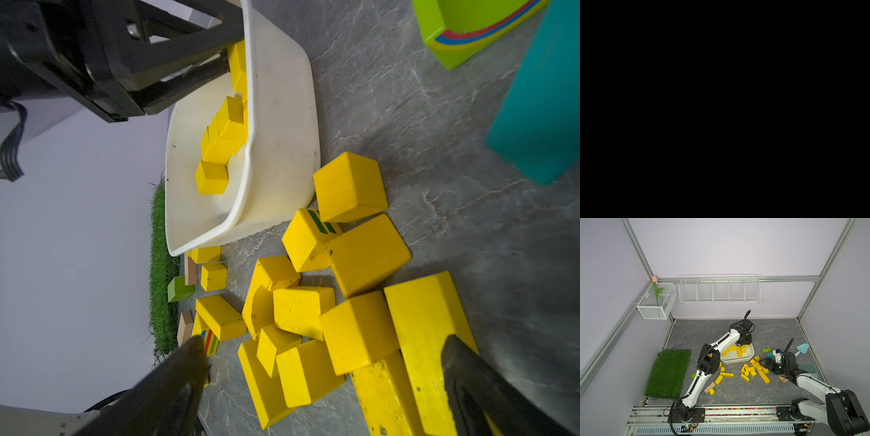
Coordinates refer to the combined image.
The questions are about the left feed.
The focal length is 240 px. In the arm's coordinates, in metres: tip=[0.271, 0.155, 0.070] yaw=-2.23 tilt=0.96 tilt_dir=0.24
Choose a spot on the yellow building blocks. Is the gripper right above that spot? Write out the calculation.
Yellow building blocks: at (360, 331)
Where the gripper would land: (388, 323)
Error right in the picture: about -0.007 m
Error up in the picture: about -0.002 m
Picture right, in the arm's axes = (cos(yaw), sin(yaw)) = (cos(-2.23), sin(-2.23)) = (-0.612, -0.790)
Picture up, in the arm's axes = (-sin(yaw), cos(yaw)) = (0.790, -0.612)
Move = error right * picture right + error up * picture up = -0.007 * (-0.612, -0.790) + (-0.002) * (0.790, -0.612) = (0.003, 0.007) m
New position = tip + move = (0.271, 0.155) + (0.003, 0.007) = (0.274, 0.162) m
Length of the move = sqrt(0.003^2 + 0.007^2) = 0.008 m
Lined up (within 0.02 m)? 0.008 < 0.02, so yes
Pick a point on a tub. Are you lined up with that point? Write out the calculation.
Tub: at (283, 113)
Where the gripper would land: (388, 323)
Error right in the picture: about -0.058 m
Error up in the picture: about 0.114 m
Picture right, in the arm's axes = (cos(yaw), sin(yaw)) = (cos(-2.23), sin(-2.23)) = (-0.612, -0.790)
Picture up, in the arm's axes = (-sin(yaw), cos(yaw)) = (0.790, -0.612)
Move = error right * picture right + error up * picture up = -0.058 * (-0.612, -0.790) + 0.114 * (0.790, -0.612) = (0.126, -0.024) m
New position = tip + move = (0.271, 0.155) + (0.126, -0.024) = (0.397, 0.131) m
Length of the move = sqrt(0.126^2 + (-0.024)^2) = 0.128 m
Lined up (within 0.02 m)? 0.128 >= 0.02, so no
